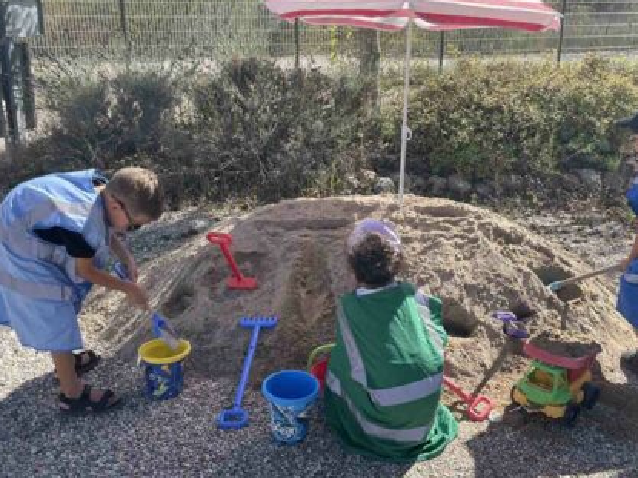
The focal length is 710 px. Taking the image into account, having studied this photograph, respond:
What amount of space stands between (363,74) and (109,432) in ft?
19.2

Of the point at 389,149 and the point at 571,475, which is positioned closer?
the point at 571,475

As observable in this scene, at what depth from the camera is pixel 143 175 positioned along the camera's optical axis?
3065mm

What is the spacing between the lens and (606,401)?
3.52m

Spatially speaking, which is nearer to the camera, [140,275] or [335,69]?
[140,275]

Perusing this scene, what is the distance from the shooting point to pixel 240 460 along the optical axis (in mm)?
3079

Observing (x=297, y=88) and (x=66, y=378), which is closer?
(x=66, y=378)

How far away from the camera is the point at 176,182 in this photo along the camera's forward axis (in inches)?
280

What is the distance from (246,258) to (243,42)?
5.68 m

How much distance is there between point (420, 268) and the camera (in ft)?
13.1

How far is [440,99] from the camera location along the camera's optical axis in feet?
26.3

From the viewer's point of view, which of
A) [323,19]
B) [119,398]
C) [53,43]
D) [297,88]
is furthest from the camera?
[53,43]

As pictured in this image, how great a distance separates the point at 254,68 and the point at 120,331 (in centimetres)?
413

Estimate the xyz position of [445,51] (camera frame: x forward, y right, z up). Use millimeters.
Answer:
(13398, 2428, 3617)

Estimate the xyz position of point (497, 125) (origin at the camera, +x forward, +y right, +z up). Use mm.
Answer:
(7581, 1949, 1245)

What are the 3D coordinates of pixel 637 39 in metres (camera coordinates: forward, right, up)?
(15.82, 7.39, 4.65)

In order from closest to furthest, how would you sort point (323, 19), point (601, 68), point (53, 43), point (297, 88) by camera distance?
point (323, 19), point (297, 88), point (601, 68), point (53, 43)

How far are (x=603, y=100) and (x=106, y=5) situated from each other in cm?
948

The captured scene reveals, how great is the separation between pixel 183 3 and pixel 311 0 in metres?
10.1

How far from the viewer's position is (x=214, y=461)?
308 cm

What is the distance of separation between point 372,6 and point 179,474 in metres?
2.57

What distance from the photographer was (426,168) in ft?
24.9

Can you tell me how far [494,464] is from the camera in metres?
3.06
